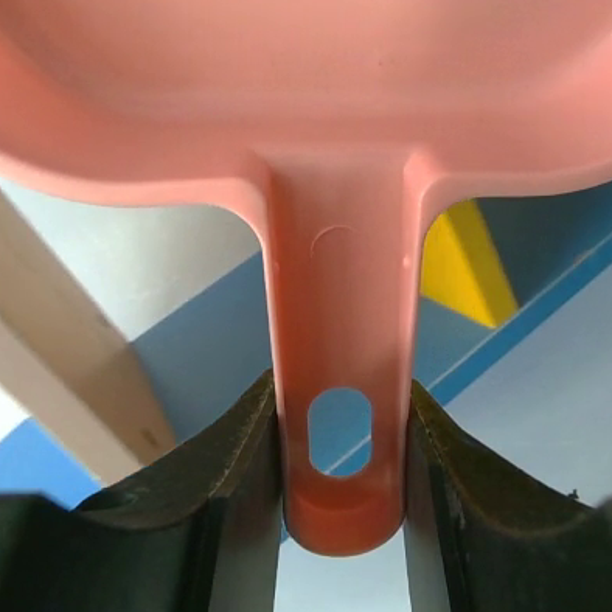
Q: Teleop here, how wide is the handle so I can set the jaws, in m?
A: about 0.025 m
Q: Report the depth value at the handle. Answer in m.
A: about 0.103 m
